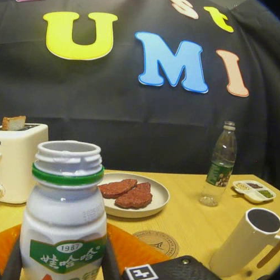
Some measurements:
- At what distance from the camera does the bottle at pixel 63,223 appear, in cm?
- about 7.8 cm
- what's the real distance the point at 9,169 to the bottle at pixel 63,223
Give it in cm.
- about 26.6 cm
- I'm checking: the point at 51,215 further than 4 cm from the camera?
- yes
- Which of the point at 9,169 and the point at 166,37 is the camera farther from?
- the point at 166,37
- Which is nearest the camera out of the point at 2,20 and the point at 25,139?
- the point at 25,139
